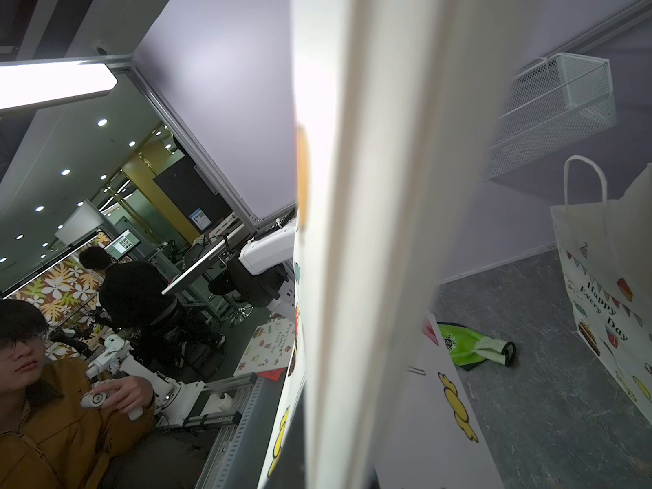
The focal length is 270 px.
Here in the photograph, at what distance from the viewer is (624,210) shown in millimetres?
376

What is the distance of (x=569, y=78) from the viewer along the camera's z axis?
501mm

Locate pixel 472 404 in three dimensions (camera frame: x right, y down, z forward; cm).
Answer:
(27.6, 28.3, 53.6)

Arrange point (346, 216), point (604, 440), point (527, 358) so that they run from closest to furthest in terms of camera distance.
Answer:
point (346, 216) < point (604, 440) < point (527, 358)

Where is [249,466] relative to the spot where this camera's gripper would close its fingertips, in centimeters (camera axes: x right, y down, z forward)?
(-19.5, 48.3, 61.4)

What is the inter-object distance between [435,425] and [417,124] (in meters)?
0.08

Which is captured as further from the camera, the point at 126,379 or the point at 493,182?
the point at 126,379

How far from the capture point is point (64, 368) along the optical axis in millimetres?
855

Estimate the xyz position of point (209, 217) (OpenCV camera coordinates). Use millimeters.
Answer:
(-422, -92, 978)

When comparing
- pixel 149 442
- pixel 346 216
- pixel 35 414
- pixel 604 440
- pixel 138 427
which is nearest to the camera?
pixel 346 216

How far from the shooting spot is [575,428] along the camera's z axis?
43.4 cm

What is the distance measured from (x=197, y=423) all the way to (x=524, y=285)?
2.478ft

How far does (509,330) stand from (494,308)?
0.216ft

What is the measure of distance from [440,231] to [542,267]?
786 millimetres

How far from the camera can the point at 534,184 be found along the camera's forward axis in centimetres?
65.6

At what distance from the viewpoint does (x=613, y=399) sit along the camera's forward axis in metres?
0.44

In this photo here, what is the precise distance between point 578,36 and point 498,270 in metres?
0.47

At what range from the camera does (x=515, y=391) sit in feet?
1.68

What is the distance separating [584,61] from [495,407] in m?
0.56

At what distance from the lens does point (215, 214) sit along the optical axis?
3.222 ft

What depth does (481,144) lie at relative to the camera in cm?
4.7

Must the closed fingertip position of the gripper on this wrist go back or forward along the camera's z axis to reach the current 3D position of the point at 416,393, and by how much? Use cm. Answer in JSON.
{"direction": "back", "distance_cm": 2.7}

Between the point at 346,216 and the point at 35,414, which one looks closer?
the point at 346,216

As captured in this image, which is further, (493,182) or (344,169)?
(493,182)

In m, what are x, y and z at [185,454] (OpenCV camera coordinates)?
(-0.043, 0.060, 0.084)

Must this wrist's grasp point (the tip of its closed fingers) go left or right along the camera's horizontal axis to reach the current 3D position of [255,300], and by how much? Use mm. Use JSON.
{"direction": "left", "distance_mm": 140}

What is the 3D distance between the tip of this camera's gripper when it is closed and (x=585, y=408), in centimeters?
56.6
